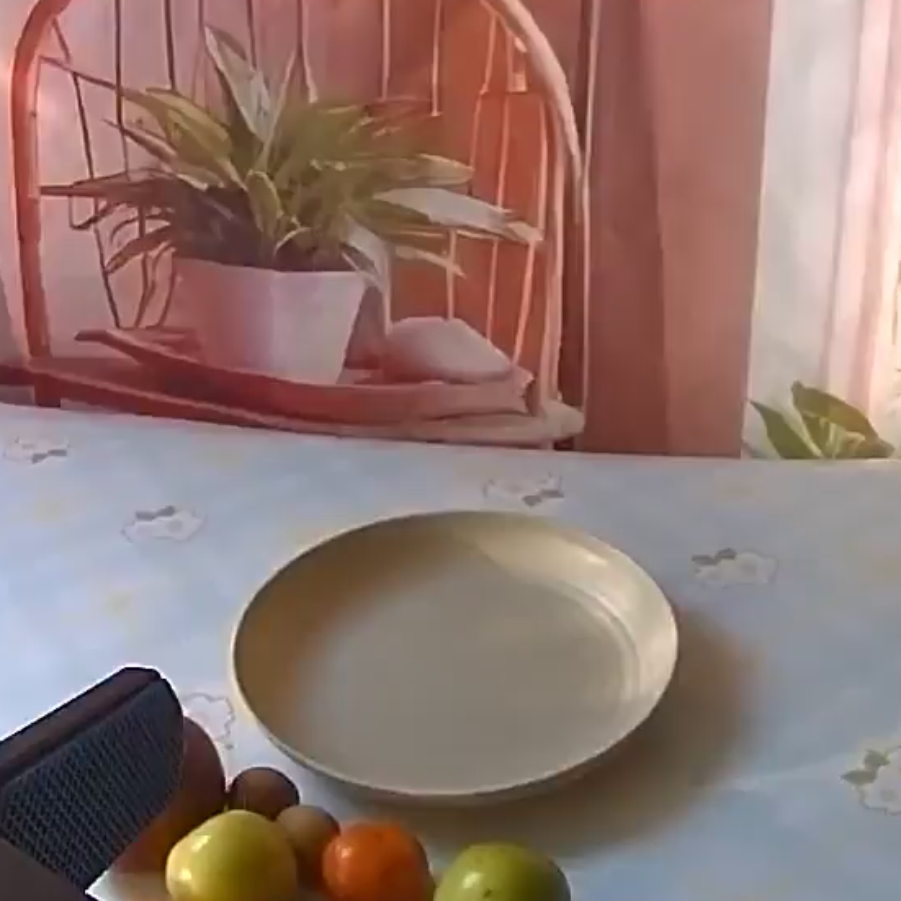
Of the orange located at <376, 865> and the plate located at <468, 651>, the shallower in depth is the orange.
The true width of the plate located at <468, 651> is 20 cm.
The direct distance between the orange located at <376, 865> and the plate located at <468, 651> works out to 16 cm.
